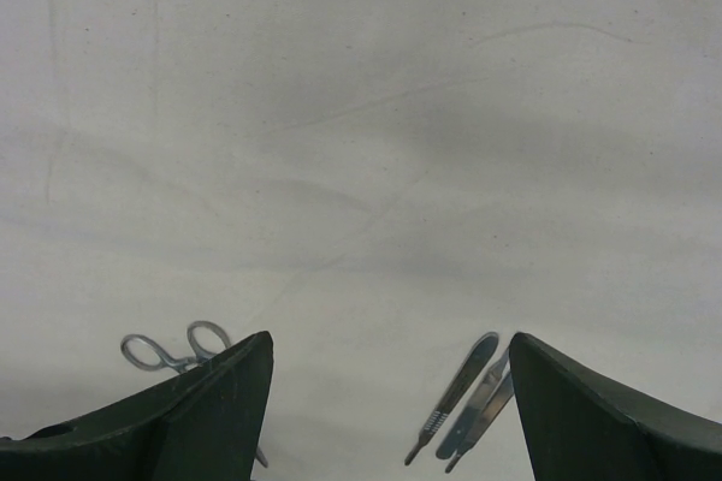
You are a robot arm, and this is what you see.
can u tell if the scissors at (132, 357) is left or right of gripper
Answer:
Left.
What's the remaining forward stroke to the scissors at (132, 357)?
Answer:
Approximately 6.7 centimetres.
